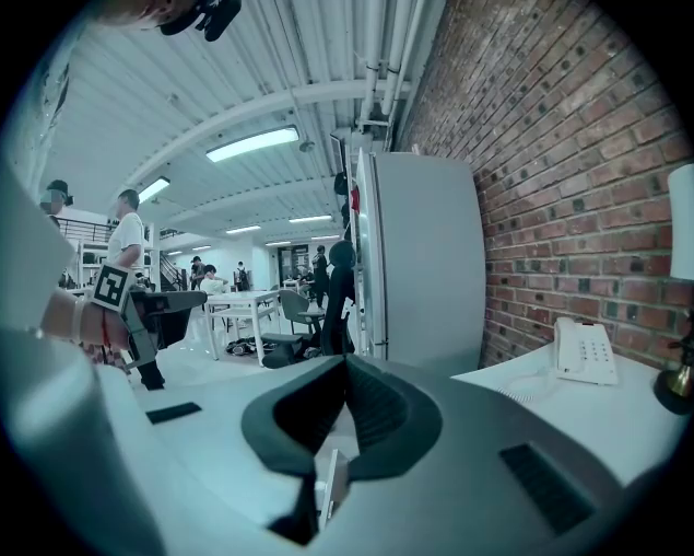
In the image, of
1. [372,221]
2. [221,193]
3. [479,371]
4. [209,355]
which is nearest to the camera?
[479,371]

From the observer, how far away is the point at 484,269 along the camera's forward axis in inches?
24.55

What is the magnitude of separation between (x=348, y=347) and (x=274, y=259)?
11.152 ft

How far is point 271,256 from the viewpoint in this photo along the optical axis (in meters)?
3.747

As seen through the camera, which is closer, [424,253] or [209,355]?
[424,253]

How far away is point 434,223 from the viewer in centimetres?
61.5

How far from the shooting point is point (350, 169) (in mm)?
1127

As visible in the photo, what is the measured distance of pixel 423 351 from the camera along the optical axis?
0.637 metres

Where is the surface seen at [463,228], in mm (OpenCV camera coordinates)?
(509, -214, 613)

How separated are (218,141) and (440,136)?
2.640 m

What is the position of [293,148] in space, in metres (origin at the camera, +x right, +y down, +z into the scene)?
(-0.799, -1.941, 2.013)

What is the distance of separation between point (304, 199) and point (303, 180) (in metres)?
0.489

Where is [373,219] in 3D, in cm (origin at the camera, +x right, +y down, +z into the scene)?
(10.2, -22.7, 61.4)

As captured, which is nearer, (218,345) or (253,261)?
(218,345)

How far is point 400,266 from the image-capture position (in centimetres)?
62.5

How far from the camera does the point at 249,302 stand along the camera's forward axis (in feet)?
4.950

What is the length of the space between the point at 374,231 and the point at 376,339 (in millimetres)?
430

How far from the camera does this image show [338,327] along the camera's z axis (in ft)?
3.225

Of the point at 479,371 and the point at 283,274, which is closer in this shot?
the point at 479,371

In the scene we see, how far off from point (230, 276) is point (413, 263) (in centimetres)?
443.9

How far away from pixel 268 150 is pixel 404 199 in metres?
2.516

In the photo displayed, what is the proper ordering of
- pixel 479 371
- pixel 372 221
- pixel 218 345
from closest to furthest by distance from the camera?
pixel 479 371
pixel 372 221
pixel 218 345

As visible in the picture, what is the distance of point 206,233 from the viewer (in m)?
3.530
